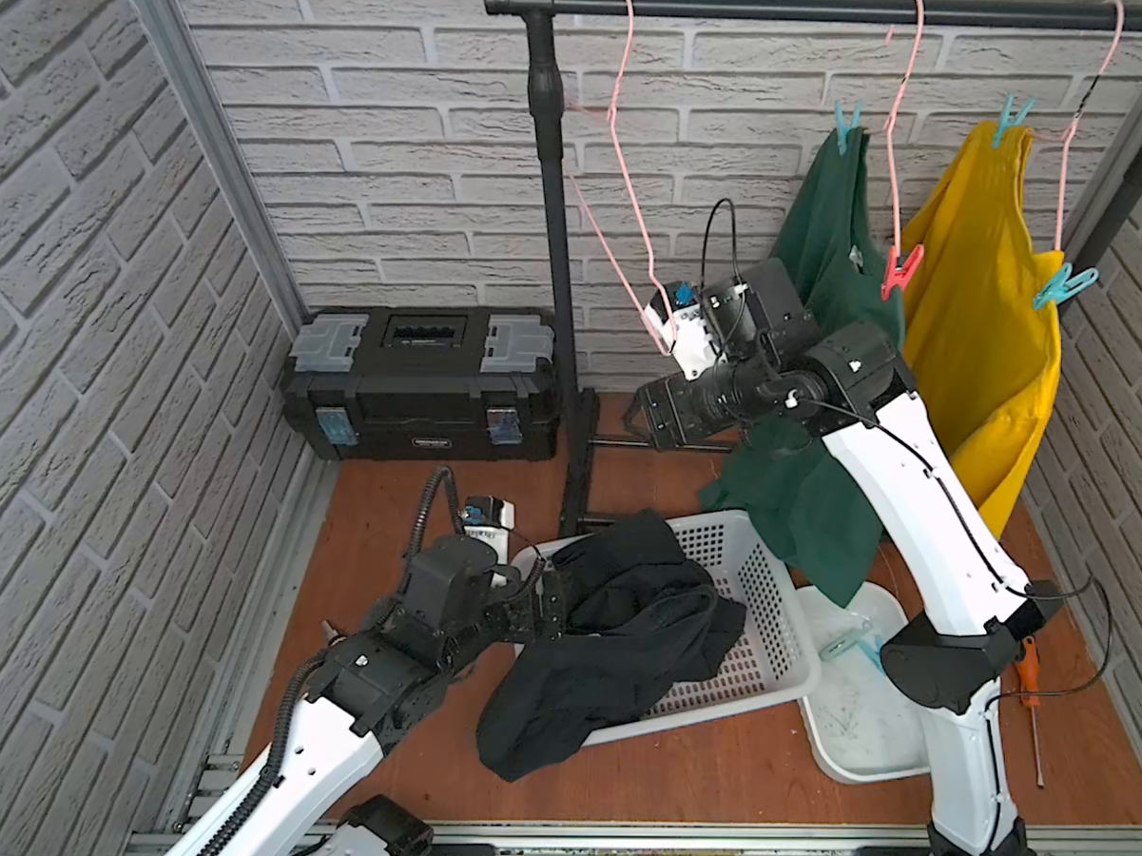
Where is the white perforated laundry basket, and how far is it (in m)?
(769, 655), 0.903 m
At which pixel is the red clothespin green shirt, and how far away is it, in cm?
(900, 277), 57.2 cm
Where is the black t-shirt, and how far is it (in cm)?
(629, 597), 88.5 cm
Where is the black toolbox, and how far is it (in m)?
(428, 383), 1.007 m
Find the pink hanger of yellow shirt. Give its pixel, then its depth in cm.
(1058, 209), 60.7 cm
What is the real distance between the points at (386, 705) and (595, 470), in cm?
66.1
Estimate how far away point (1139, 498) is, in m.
0.906
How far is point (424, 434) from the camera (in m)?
1.060
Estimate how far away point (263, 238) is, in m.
1.000
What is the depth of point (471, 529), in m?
0.664
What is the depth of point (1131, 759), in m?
0.859
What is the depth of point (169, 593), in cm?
84.0
